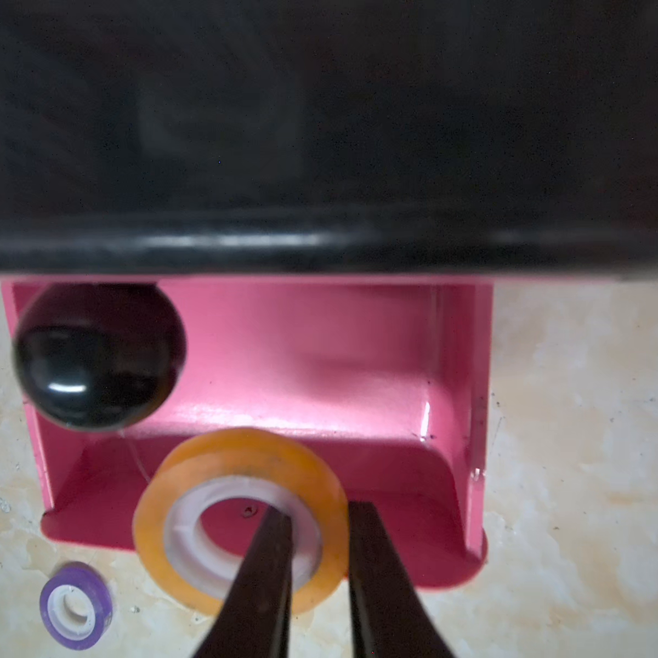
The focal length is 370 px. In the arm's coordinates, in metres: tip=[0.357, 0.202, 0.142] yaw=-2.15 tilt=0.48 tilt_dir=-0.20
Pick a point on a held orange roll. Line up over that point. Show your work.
Held orange roll: at (242, 455)
Where the gripper would land: (317, 533)
Error right in the image ≈ -0.016 m
Error up in the image ≈ 0.022 m
Image right, in the arm's axes = (cos(yaw), sin(yaw)) = (cos(-2.15), sin(-2.15)) = (-0.547, -0.837)
Image up, in the arm's axes = (-sin(yaw), cos(yaw)) = (0.837, -0.547)
Move = error right × image right + error up × image up = -0.016 × (-0.547, -0.837) + 0.022 × (0.837, -0.547) = (0.027, 0.001) m
Target = tip + move = (0.357, 0.202) + (0.027, 0.001) = (0.384, 0.203) m
Distance to move = √(0.027² + 0.001²) = 0.027 m
Lined up before the move (within 0.02 m)? 0.027 ≥ 0.02, so no
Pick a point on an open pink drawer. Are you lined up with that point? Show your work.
Open pink drawer: at (328, 365)
Where the gripper would land: (317, 533)
Error right in the image ≈ -0.008 m (as if seen from straight overhead; perspective puts the point's pixel right of the landing spot)
Error up in the image ≈ 0.032 m
Image right, in the arm's axes = (cos(yaw), sin(yaw)) = (cos(-2.15), sin(-2.15)) = (-0.547, -0.837)
Image up, in the arm's axes = (-sin(yaw), cos(yaw)) = (0.837, -0.547)
Move = error right × image right + error up × image up = -0.008 × (-0.547, -0.837) + 0.032 × (0.837, -0.547) = (0.031, -0.011) m
Target = tip + move = (0.357, 0.202) + (0.031, -0.011) = (0.388, 0.191) m
Distance to move = √(0.031² + (-0.011)²) = 0.033 m
Lined up (within 0.02 m)? 0.033 ≥ 0.02, so no
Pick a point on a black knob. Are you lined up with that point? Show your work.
Black knob: at (96, 355)
Where the gripper would land: (317, 533)
Error right in the image ≈ -0.035 m
Error up in the image ≈ 0.045 m
Image right, in the arm's axes = (cos(yaw), sin(yaw)) = (cos(-2.15), sin(-2.15)) = (-0.547, -0.837)
Image up, in the arm's axes = (-sin(yaw), cos(yaw)) = (0.837, -0.547)
Move = error right × image right + error up × image up = -0.035 × (-0.547, -0.837) + 0.045 × (0.837, -0.547) = (0.057, 0.005) m
Target = tip + move = (0.357, 0.202) + (0.057, 0.005) = (0.414, 0.207) m
Distance to move = √(0.057² + 0.005²) = 0.057 m
Lined up (within 0.02 m)? 0.057 ≥ 0.02, so no
